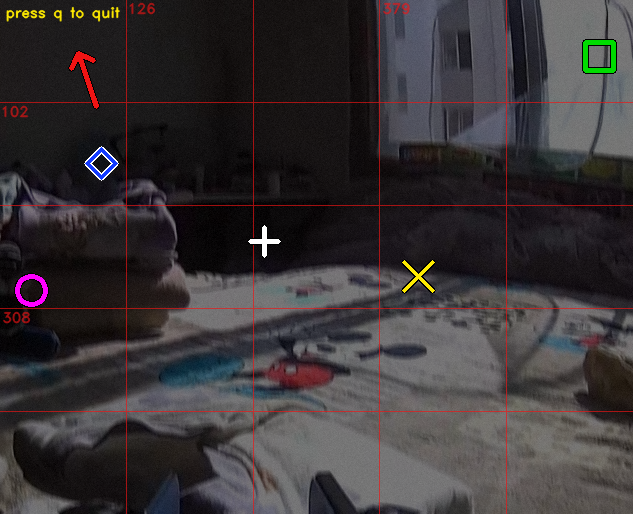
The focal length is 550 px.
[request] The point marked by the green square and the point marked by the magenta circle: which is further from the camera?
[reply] point marked by the green square
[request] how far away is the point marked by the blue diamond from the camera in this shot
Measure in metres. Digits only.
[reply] 1.98
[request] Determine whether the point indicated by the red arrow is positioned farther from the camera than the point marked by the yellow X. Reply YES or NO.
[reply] YES
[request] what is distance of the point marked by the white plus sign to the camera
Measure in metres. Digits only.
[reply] 2.44
